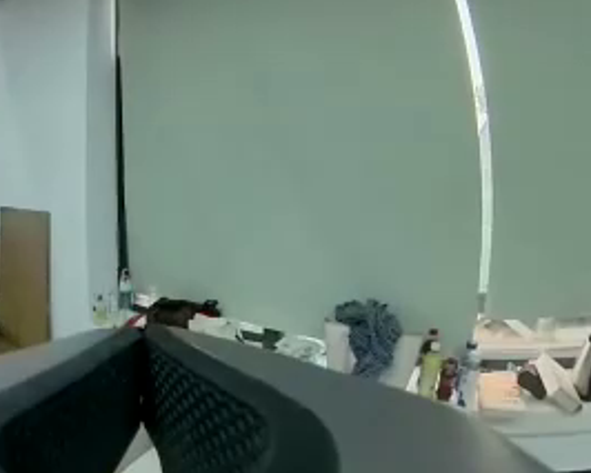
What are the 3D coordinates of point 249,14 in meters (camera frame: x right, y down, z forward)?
(-0.142, -1.035, 1.396)

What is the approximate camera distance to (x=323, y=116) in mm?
1415

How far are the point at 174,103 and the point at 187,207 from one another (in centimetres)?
56.1

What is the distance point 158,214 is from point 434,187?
51.22 inches

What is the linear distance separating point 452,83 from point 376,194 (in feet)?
1.69

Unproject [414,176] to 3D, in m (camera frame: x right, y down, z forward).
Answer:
(0.467, -0.217, 1.375)

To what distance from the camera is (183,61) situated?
152.2 centimetres

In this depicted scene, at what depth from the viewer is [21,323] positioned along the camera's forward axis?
180.2 cm

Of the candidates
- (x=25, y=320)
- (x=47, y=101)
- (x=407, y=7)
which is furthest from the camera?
(x=25, y=320)

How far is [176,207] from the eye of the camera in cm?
166.9

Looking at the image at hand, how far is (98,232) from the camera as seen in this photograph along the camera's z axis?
1.67 metres

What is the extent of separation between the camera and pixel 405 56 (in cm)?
129.5

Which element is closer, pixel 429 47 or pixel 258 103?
pixel 429 47

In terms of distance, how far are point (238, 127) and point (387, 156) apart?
0.66 m

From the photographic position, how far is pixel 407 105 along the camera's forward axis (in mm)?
1332

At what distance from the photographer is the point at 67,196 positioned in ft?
5.21

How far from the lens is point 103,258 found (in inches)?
67.60

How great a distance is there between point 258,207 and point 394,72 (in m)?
0.80

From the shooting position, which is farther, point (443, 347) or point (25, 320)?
point (25, 320)

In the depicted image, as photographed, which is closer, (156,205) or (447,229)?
(447,229)

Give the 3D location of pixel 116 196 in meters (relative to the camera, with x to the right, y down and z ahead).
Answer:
(-1.022, -0.214, 1.766)

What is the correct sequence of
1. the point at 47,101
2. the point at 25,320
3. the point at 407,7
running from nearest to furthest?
1. the point at 407,7
2. the point at 47,101
3. the point at 25,320

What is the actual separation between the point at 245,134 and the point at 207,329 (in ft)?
2.97
